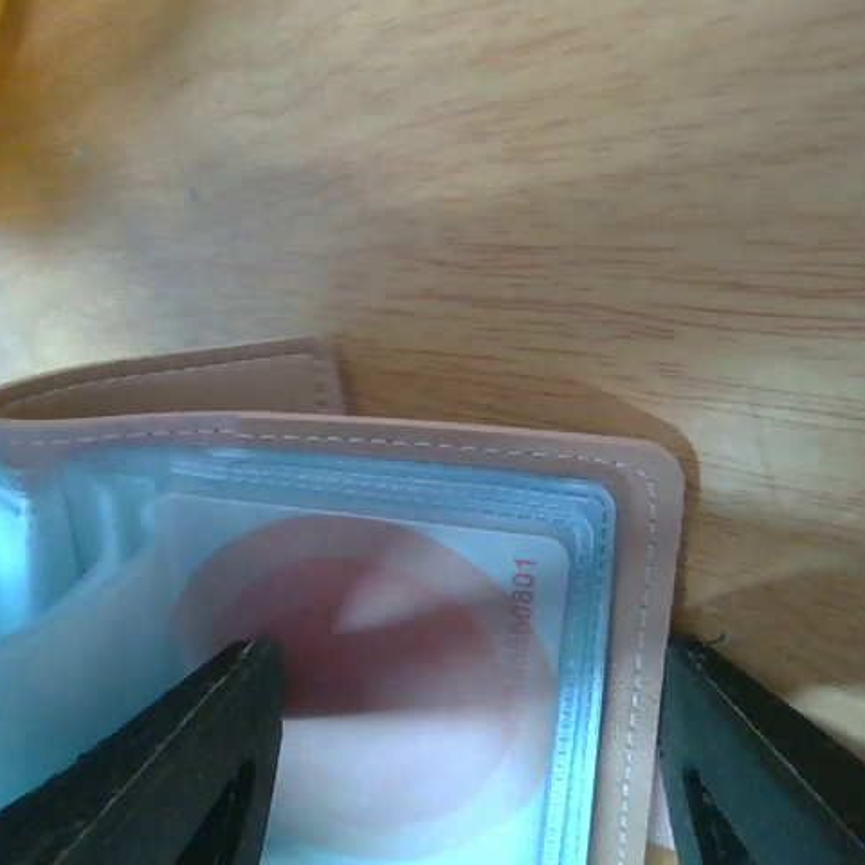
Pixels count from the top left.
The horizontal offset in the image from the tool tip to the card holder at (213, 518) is 33 millimeters left.
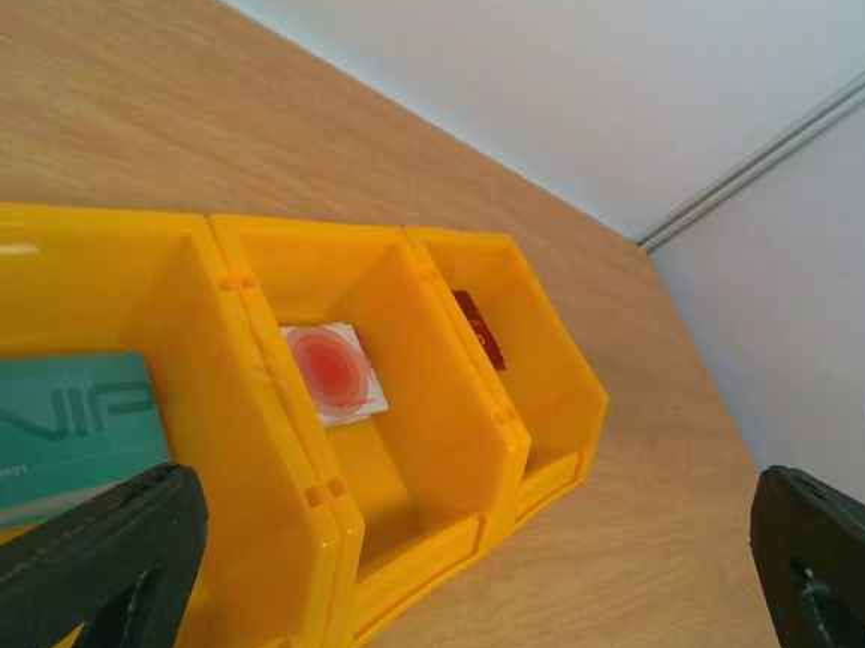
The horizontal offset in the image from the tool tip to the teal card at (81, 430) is 148 millimeters left.
